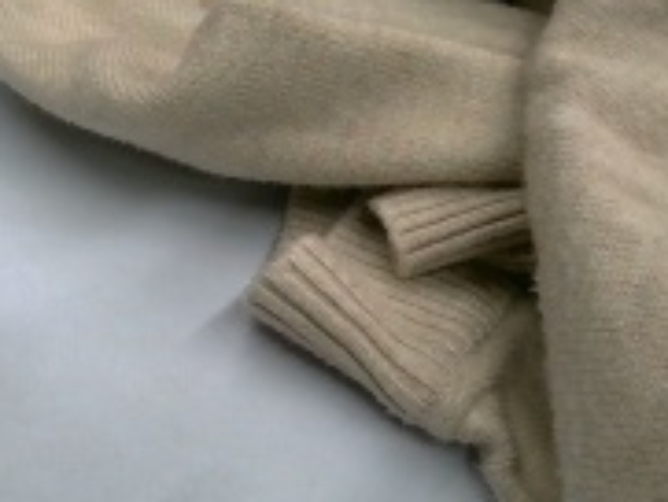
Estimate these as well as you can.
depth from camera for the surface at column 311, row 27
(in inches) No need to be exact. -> 6 in.
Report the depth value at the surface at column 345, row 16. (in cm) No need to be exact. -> 15 cm.
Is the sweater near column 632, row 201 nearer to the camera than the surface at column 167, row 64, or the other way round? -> The sweater near column 632, row 201.
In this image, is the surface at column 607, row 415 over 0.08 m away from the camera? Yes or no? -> Yes.
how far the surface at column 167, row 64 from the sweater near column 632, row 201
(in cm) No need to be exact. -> 9 cm.
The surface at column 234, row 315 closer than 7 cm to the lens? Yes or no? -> No.
